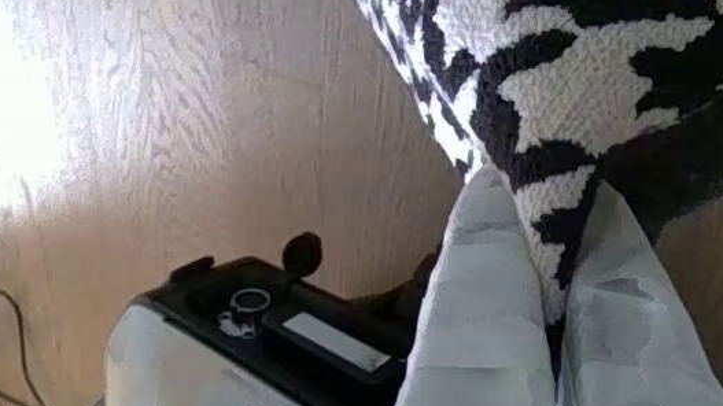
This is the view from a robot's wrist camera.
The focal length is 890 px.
Q: How far back is the spot at pixel x=43, y=320 relative to the spot at pixel x=165, y=165, as seen by the camera?
A. 20.2 cm
B. 39.1 cm
A: B
Q: Which of the spot at pixel x=360, y=152 and the spot at pixel x=265, y=305 is at the front, depth-wise?
A. the spot at pixel x=360, y=152
B. the spot at pixel x=265, y=305
A: B
Q: Tell me how far into the scene the spot at pixel x=170, y=22 sits, measured from the camera.
A. 88.8 cm
B. 127.6 cm
A: A
Q: Order the spot at pixel x=51, y=143 and the spot at pixel x=303, y=187 by distance to the camera: which is closest?
A. the spot at pixel x=303, y=187
B. the spot at pixel x=51, y=143
A: A
Q: Based on this photo, what's the distance between the spot at pixel x=360, y=152 and the spot at pixel x=265, y=305?
A. 189.5 cm
B. 47.2 cm
C. 94.6 cm
D. 23.6 cm
A: D
